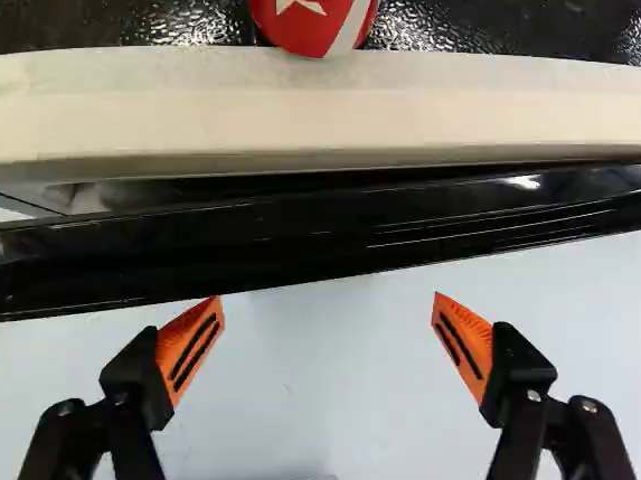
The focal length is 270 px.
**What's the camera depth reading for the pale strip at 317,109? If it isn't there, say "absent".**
4.8 inches

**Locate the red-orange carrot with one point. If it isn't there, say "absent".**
absent

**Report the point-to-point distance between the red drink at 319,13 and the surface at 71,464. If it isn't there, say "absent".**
8.2 inches

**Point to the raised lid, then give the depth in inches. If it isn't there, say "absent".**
absent

